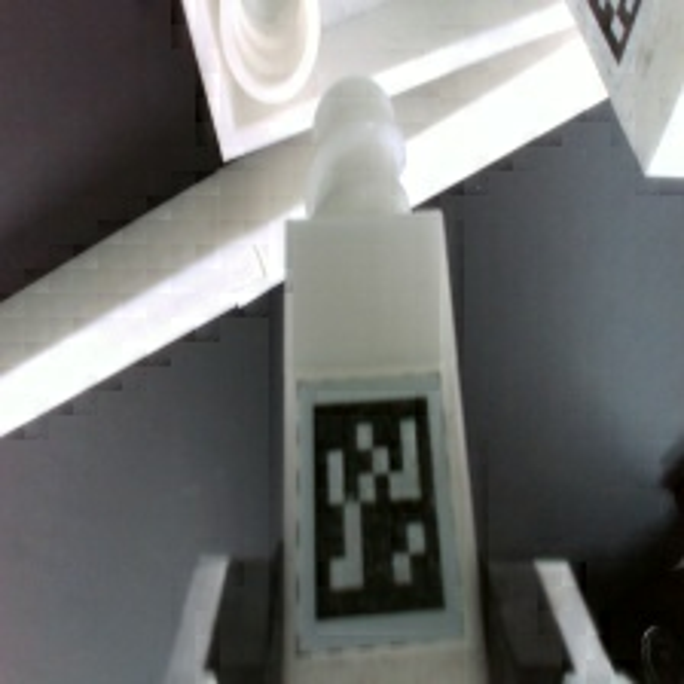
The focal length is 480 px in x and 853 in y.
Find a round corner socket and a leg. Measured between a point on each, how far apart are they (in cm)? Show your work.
Round corner socket: pixel (270, 56), depth: about 17.0 cm
Leg: pixel (367, 398), depth: about 8.6 cm
Offset in the image plane: about 6.9 cm
Depth offset = 17.0 - 8.6 = 8.4 cm
Straight-line distance = sqrt(offset in the image plane^2 + depth offset^2) = sqrt(6.9^2 + 8.4^2) = 10.9 cm
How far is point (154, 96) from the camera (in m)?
0.200
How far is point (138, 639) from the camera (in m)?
0.413
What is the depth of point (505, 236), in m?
0.263
